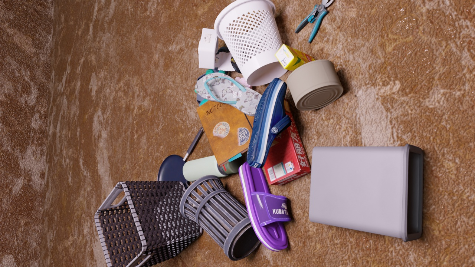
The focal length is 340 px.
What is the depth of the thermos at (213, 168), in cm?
114.5
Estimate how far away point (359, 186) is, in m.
0.716
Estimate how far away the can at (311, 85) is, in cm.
87.1
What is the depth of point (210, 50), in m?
1.078
